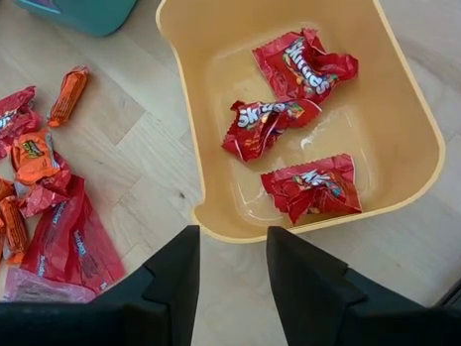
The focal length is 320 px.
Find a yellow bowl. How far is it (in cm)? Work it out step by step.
Location: (402, 129)
Edge pixels: (191, 124), (416, 83)
Size in the image = √((416 - 191)² + (124 - 83)²) = 229 px
Real size ≈ 14.6 cm
Depth = focal length · real size / size in the image = 320 · 14.6 / 229 = 20.4 cm
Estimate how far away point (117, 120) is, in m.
0.331
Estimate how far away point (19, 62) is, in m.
0.402
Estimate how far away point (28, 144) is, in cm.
32.8
